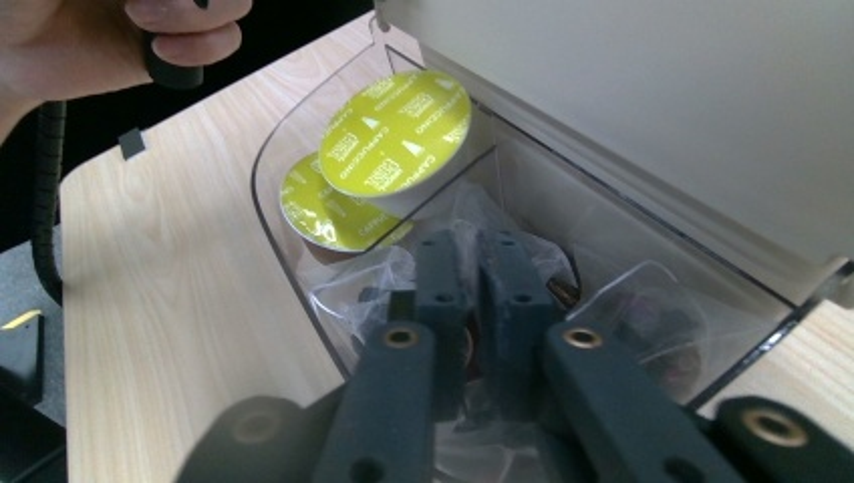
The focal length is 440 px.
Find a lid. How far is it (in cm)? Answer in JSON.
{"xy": [399, 127], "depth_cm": 13.9}
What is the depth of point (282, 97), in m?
0.402
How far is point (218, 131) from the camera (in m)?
0.391
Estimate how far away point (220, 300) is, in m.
0.267
